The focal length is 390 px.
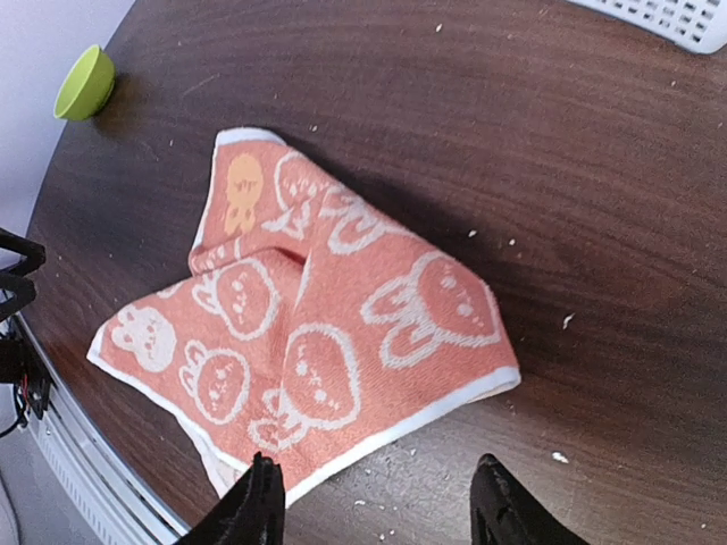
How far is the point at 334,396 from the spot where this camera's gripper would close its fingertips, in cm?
6.9

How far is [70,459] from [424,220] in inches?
17.63

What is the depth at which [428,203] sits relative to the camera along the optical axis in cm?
20.9

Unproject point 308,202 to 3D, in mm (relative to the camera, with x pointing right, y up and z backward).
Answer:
(-32, 36, -200)

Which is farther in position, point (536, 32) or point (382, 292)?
point (536, 32)

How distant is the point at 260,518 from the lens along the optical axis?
2.97 inches

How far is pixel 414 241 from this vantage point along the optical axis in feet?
0.560

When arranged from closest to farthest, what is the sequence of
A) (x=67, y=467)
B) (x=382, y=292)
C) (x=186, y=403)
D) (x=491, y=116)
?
(x=382, y=292)
(x=491, y=116)
(x=186, y=403)
(x=67, y=467)

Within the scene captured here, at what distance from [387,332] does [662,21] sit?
0.252m

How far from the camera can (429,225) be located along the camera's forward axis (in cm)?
20.7

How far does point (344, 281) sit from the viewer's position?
170 mm

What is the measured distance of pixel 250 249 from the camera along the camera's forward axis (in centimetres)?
21.8

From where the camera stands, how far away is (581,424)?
0.520ft

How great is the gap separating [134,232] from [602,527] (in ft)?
1.349

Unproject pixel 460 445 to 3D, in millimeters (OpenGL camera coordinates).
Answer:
(46, -89, -179)

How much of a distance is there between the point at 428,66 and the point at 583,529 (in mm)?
286

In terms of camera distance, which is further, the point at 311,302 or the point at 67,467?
the point at 67,467

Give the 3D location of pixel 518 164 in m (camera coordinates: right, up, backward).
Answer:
(0.081, 0.058, -0.193)

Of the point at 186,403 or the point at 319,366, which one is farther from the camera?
the point at 186,403

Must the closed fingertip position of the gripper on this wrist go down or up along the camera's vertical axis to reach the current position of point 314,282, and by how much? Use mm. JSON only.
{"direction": "up", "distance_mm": 49}

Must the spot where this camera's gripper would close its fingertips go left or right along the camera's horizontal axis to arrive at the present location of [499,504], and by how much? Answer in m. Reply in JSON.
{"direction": "right", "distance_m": 0.027}

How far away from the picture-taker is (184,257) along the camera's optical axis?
0.901 feet

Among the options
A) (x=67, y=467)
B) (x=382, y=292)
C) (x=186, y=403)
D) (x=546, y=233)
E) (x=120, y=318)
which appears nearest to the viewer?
(x=382, y=292)

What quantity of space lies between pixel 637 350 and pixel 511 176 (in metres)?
0.112

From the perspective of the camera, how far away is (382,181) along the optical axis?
222mm

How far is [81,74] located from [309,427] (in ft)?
1.841

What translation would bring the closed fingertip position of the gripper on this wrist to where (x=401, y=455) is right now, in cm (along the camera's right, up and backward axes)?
(1.6, -4.4, -9.7)
